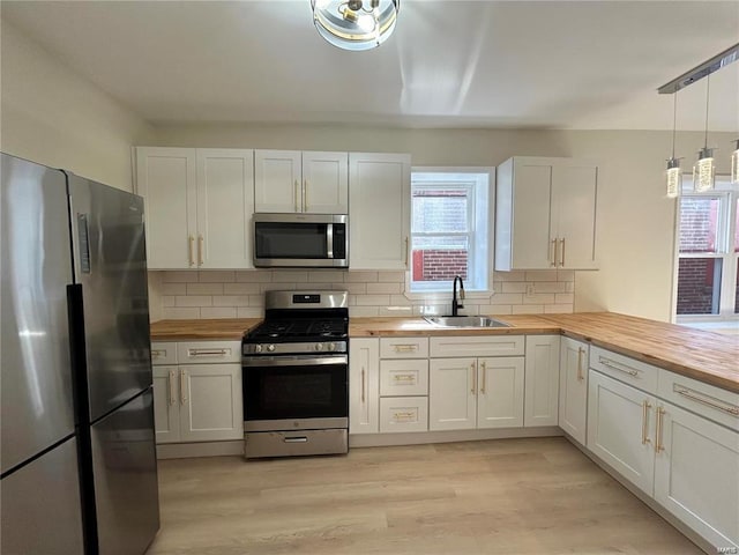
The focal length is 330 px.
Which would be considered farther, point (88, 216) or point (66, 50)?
point (66, 50)

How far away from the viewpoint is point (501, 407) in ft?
8.21

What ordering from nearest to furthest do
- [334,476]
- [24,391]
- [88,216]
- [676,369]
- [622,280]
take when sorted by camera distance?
[24,391], [88,216], [676,369], [334,476], [622,280]

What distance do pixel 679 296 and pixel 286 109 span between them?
3.89 metres

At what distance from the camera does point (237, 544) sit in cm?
166

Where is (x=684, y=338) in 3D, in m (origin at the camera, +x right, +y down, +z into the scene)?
(1.97, 0.38, 2.09)

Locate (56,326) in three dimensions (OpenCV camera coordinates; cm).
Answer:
(-100, 16, 107)

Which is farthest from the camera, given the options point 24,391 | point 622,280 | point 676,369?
point 622,280

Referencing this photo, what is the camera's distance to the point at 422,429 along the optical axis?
2.48m

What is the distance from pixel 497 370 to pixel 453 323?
1.89 feet

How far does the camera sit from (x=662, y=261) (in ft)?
10.0

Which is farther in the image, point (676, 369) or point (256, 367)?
point (256, 367)

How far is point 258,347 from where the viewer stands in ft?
7.54

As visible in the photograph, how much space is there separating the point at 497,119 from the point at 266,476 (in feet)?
10.4

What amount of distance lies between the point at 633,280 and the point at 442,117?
2289mm

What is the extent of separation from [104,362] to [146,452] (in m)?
0.59

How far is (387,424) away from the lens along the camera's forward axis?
245cm

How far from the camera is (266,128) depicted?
2.82 m

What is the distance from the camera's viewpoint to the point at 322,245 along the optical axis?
256 cm

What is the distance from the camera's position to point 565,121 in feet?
9.20

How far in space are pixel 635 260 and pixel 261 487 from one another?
3573 mm

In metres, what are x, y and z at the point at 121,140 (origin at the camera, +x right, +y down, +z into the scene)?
(-1.78, -0.98, 2.39)

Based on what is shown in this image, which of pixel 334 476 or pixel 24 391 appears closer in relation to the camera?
pixel 24 391
